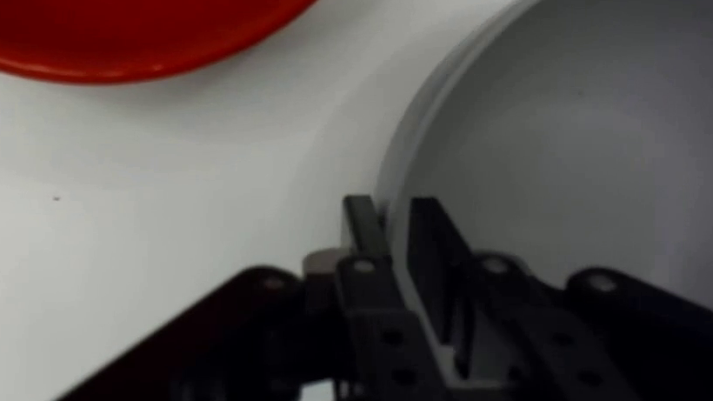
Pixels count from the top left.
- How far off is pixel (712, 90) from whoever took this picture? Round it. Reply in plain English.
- Seen from the camera, pixel (712, 90) lies at a depth of 23cm.
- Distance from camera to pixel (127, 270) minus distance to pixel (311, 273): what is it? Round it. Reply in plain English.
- The depth of pixel (127, 270) exceeds that of pixel (311, 273) by 8cm.
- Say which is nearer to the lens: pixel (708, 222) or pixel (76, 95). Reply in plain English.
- Between pixel (76, 95) and pixel (708, 222), the nearer to the camera turns out to be pixel (76, 95).
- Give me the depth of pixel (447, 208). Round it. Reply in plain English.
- Pixel (447, 208) lies at roughly 23cm from the camera.
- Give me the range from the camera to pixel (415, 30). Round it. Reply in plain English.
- The camera sees pixel (415, 30) at a depth of 22cm.
